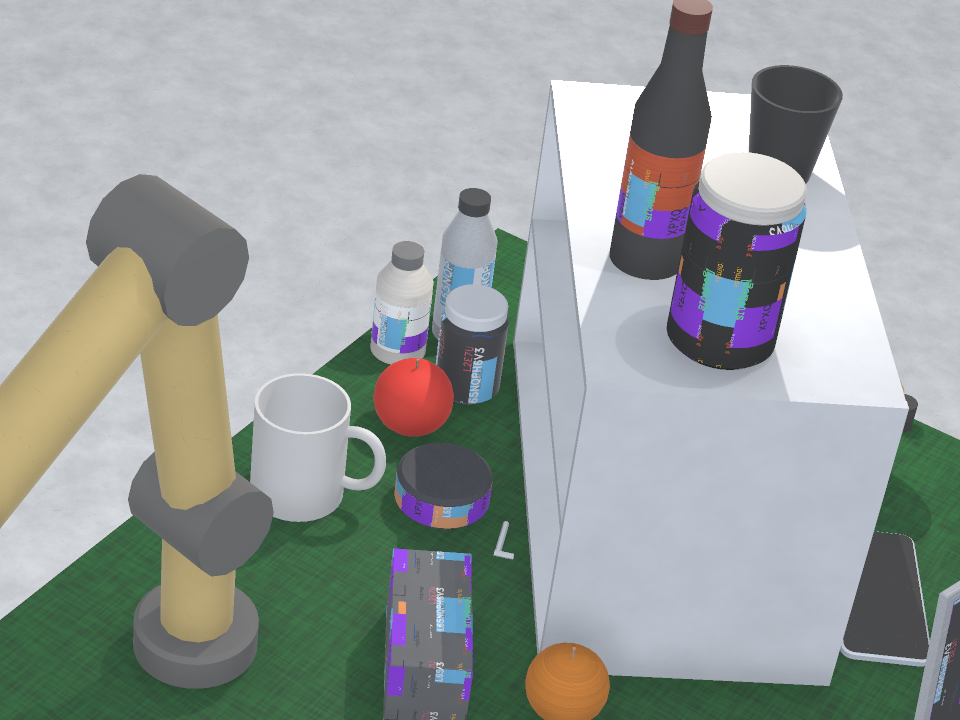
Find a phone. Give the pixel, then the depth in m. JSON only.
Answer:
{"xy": [888, 606], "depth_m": 1.936}

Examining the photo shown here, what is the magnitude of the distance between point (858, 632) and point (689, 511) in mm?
259

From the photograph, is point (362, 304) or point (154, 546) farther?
point (362, 304)

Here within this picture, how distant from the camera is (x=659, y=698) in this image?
6.009 feet

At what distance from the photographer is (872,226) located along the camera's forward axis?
4.144 m

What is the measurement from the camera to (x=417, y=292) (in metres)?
2.097

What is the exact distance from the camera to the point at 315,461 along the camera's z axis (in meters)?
1.915

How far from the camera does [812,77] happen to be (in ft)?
6.252

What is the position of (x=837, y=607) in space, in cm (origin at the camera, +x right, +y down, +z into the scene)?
(28.9, 20.0, 180.8)

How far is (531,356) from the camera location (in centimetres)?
216.2

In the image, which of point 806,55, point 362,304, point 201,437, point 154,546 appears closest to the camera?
point 201,437

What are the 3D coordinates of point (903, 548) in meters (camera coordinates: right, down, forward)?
(0.378, 0.168, 1.998)

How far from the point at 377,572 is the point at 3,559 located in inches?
56.32

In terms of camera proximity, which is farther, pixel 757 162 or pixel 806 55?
pixel 806 55

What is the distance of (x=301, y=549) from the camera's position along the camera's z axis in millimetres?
1927

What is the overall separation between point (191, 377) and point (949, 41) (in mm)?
3441

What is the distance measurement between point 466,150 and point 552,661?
2.516m

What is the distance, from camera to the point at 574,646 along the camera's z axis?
1.783 m
